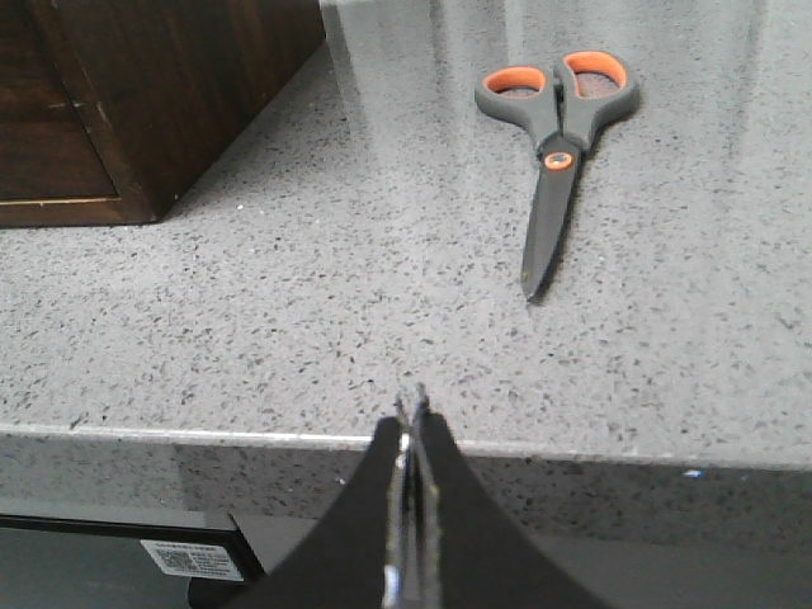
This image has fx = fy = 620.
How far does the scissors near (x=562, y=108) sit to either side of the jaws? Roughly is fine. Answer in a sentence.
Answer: The lateral move that lines the hand up with the scissors near (x=562, y=108) is 8 cm right.
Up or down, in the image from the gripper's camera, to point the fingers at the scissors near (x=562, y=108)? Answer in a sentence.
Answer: To be aimed dead at the scissors near (x=562, y=108), I should move in my camera view up.
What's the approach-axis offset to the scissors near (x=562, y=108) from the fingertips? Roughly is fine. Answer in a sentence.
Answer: The approach depth from the fingertips to the scissors near (x=562, y=108) is about 22 cm.
